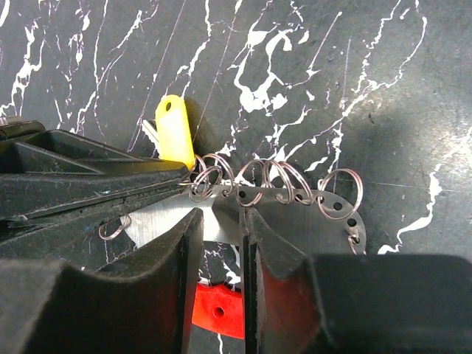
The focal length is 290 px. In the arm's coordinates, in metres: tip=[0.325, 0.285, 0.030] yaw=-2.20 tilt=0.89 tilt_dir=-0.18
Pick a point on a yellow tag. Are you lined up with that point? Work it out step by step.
Yellow tag: at (172, 128)
Spot straight below the gripper: (229, 209)
Offset right in the image ≈ -0.030 m
Offset up in the image ≈ 0.044 m
Image right, in the arm's axes = (cos(yaw), sin(yaw)) = (cos(-2.20), sin(-2.20)) = (-0.589, -0.808)
Image up, in the arm's axes = (-sin(yaw), cos(yaw)) = (0.808, -0.589)
Move = offset right * image right + offset up * image up = -0.030 * (-0.589, -0.808) + 0.044 * (0.808, -0.589) = (0.053, -0.002) m
Goal = tip + move = (0.325, 0.285) + (0.053, -0.002) = (0.378, 0.283) m
Length of the move = sqrt(0.053^2 + (-0.002)^2) = 0.053 m
Lined up (within 0.02 m)? 0.053 >= 0.02, so no
